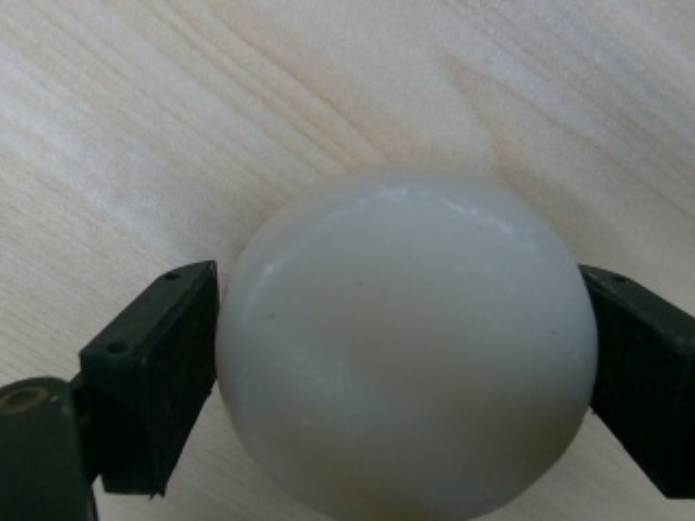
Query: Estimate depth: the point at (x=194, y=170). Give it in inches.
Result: 4.1 in
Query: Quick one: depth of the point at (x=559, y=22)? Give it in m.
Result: 0.096 m
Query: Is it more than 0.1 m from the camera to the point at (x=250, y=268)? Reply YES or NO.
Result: NO
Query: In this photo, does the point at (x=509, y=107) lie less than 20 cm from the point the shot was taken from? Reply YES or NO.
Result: YES
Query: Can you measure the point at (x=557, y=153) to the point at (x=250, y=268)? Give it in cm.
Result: 7.1 cm
